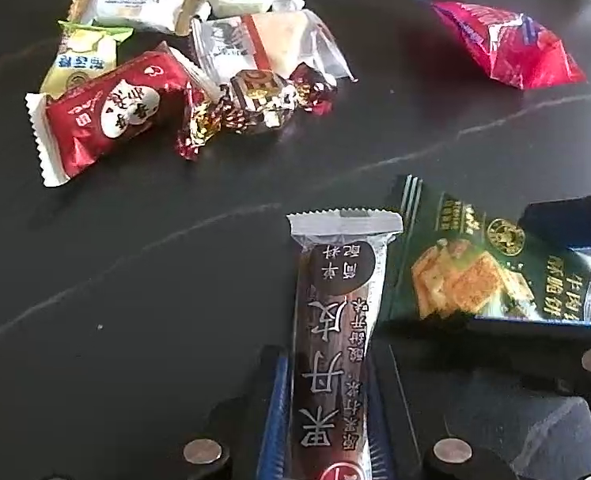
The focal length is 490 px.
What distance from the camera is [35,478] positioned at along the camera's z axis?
10.8cm

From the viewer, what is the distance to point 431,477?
0.235 feet

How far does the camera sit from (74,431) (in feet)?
0.383

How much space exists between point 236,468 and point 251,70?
13.1cm

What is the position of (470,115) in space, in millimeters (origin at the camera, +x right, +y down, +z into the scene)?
(75, -54, 196)

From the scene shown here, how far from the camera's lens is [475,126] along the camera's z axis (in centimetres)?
19.3

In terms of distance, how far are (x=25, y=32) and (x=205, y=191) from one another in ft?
0.390

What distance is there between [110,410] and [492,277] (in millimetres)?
120

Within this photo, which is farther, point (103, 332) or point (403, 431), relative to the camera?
point (103, 332)

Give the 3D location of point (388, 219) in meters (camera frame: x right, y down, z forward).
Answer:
(0.027, -0.006, 0.140)

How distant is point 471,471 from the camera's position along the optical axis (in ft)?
0.225

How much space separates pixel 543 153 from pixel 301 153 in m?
0.112

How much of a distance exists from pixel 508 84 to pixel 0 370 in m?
0.238

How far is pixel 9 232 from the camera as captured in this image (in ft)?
0.452

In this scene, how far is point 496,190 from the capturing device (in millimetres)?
179

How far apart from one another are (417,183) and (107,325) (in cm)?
10.9

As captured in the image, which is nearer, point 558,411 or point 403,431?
point 403,431

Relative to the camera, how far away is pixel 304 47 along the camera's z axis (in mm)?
185

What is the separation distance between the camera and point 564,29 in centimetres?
25.4

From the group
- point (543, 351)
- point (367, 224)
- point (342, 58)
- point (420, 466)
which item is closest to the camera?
point (420, 466)

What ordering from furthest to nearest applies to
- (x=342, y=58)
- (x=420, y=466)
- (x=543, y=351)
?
1. (x=342, y=58)
2. (x=543, y=351)
3. (x=420, y=466)

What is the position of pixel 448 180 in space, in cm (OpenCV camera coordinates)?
(5.8, -2.3, 17.7)
